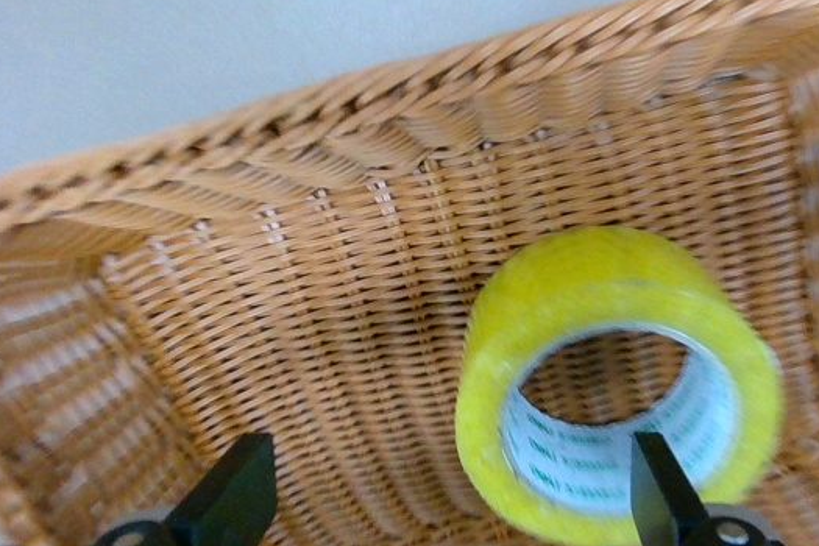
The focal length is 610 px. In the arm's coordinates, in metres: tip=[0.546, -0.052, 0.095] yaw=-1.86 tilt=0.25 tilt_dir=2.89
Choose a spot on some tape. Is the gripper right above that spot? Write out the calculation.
Tape: pixel (553, 475)
Going straight down, the gripper lands at: (460, 370)
Error right in the image ≈ 0.032 m
Error up in the image ≈ -0.053 m
Image right, in the arm's axes = (cos(yaw), sin(yaw)) = (cos(-1.86), sin(-1.86)) = (-0.285, -0.958)
Image up, in the arm's axes = (-sin(yaw), cos(yaw)) = (0.958, -0.285)
Move = error right * image right + error up * image up = 0.032 * (-0.285, -0.958) + (-0.053) * (0.958, -0.285) = (-0.060, -0.016) m
New position = tip + move = (0.546, -0.052) + (-0.060, -0.016) = (0.486, -0.068) m
Length of the move = sqrt((-0.060)^2 + (-0.016)^2) = 0.062 m
Lined up (within 0.02 m)? 0.062 >= 0.02, so no
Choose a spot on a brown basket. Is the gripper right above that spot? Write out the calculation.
Brown basket: pixel (272, 265)
Going straight down, the gripper lands at: (460, 370)
Error right in the image ≈ -0.076 m
Error up in the image ≈ 0.017 m
Image right, in the arm's axes = (cos(yaw), sin(yaw)) = (cos(-1.86), sin(-1.86)) = (-0.285, -0.958)
Image up, in the arm's axes = (-sin(yaw), cos(yaw)) = (0.958, -0.285)
Move = error right * image right + error up * image up = -0.076 * (-0.285, -0.958) + 0.017 * (0.958, -0.285) = (0.038, 0.068) m
New position = tip + move = (0.546, -0.052) + (0.038, 0.068) = (0.584, 0.016) m
Length of the move = sqrt(0.038^2 + 0.068^2) = 0.078 m
Lined up (within 0.02 m)? 0.078 >= 0.02, so no
